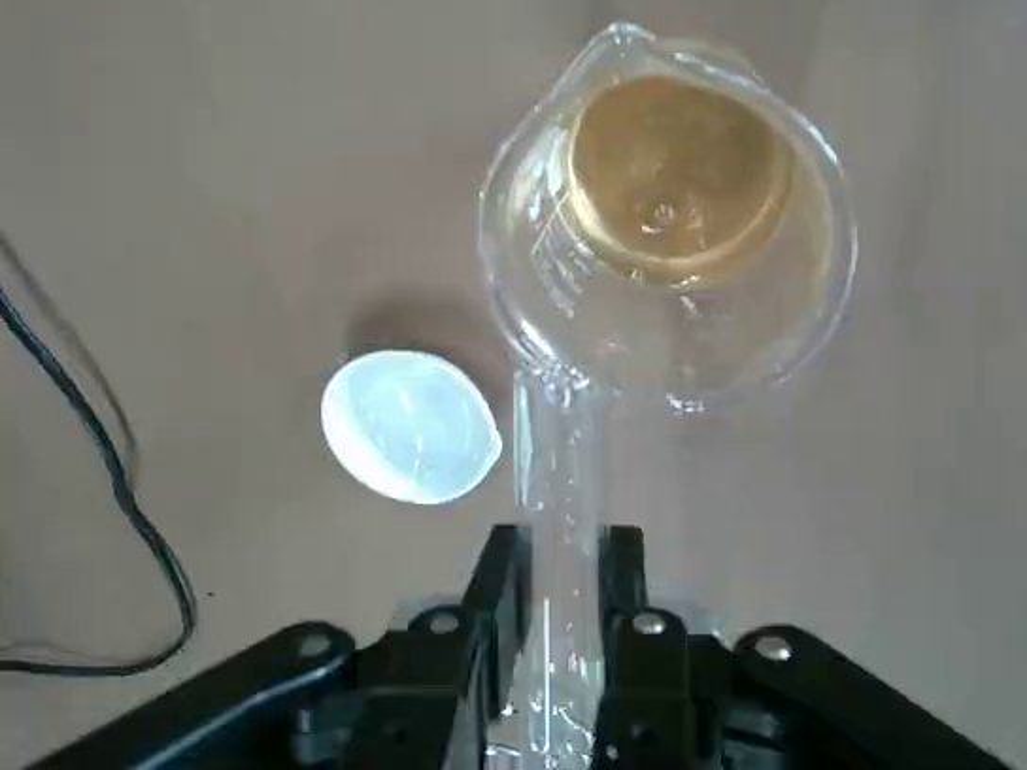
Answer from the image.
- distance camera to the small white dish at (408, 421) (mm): 276
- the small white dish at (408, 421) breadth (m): 0.066
